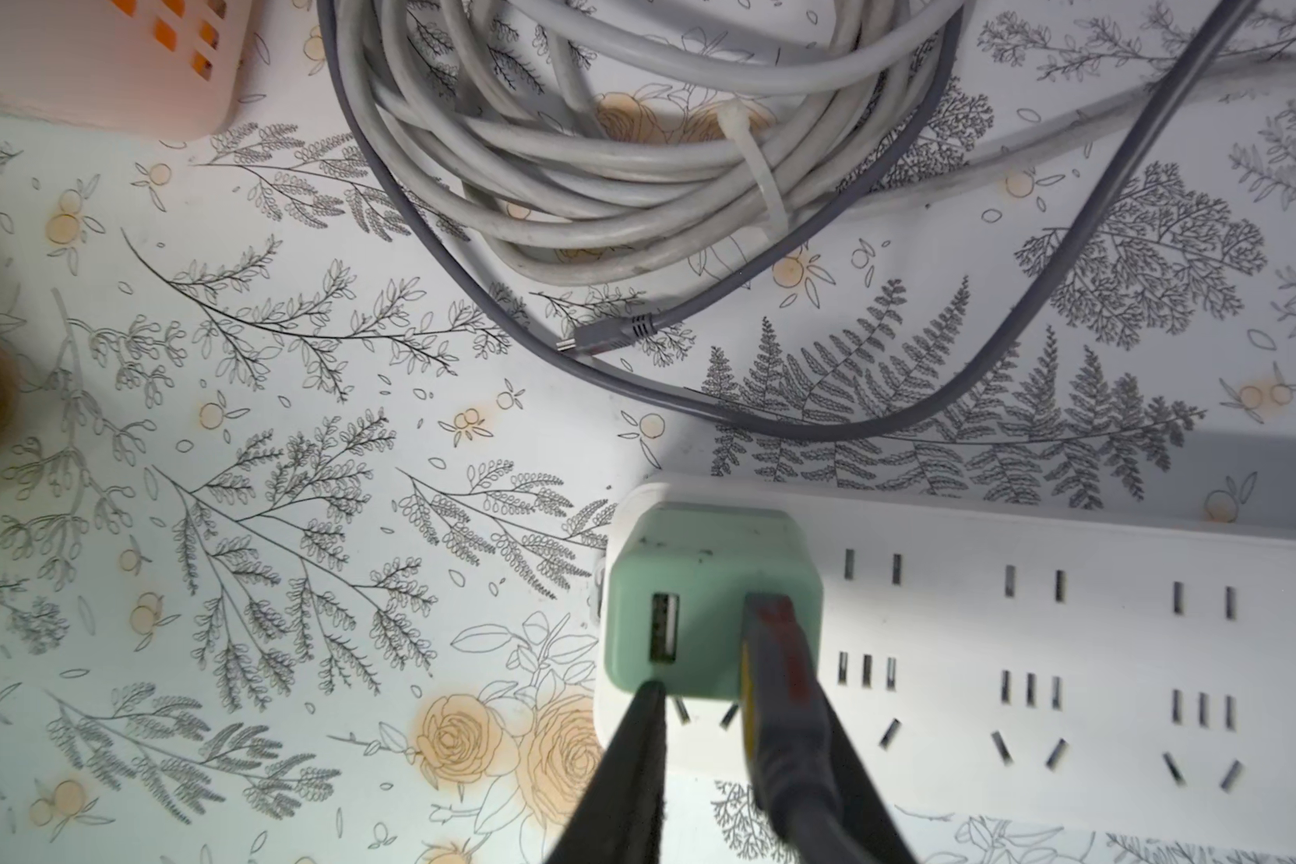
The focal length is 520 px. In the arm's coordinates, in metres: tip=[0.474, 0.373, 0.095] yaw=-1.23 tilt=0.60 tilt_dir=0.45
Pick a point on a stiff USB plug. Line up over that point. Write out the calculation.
Stiff USB plug: pixel (776, 668)
Going straight down, the gripper lands at: (723, 709)
Gap right in the image ≈ 0.010 m
Gap up in the image ≈ 0.012 m
Image right, in the arm's axes = (cos(yaw), sin(yaw)) = (cos(-1.23), sin(-1.23)) = (0.334, -0.942)
Image up, in the arm's axes = (-sin(yaw), cos(yaw)) = (0.942, 0.334)
Move = gap right × image right + gap up × image up = 0.010 × (0.334, -0.942) + 0.012 × (0.942, 0.334) = (0.015, -0.005) m
New position = tip + move = (0.474, 0.373) + (0.015, -0.005) = (0.489, 0.368) m
Distance to move = √(0.015² + (-0.005)²) = 0.016 m
Already lined up (within 0.02 m)? 0.016 < 0.02, so yes
